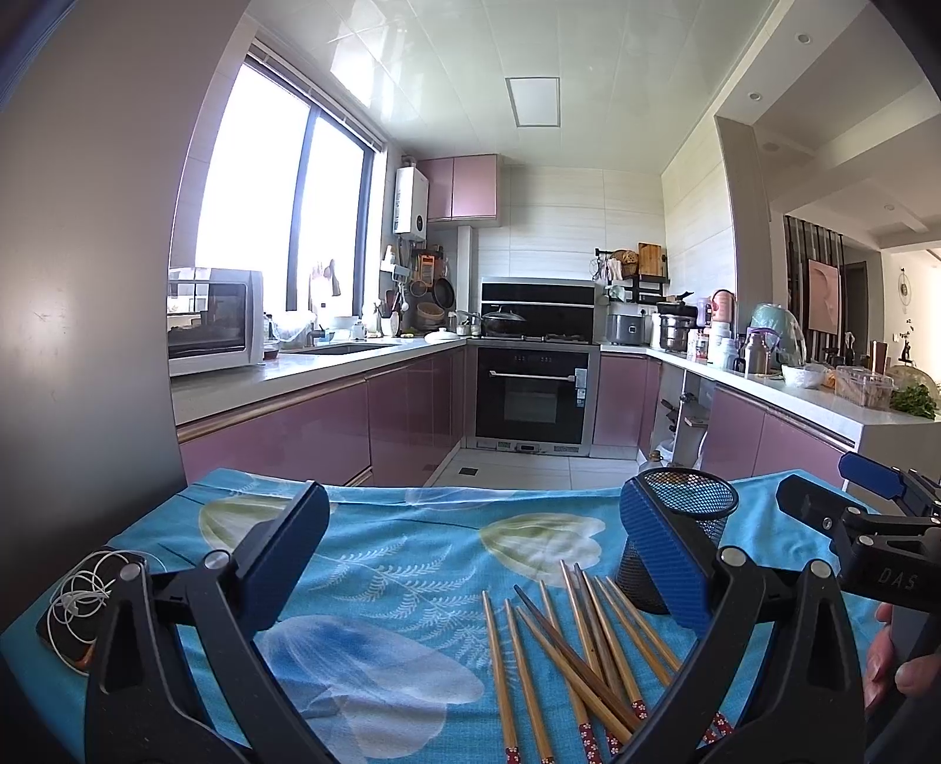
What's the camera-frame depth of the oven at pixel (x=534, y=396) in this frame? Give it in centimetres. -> ~247.0 cm
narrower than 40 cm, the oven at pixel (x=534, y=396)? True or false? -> False
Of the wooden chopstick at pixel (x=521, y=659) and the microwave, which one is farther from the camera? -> The microwave
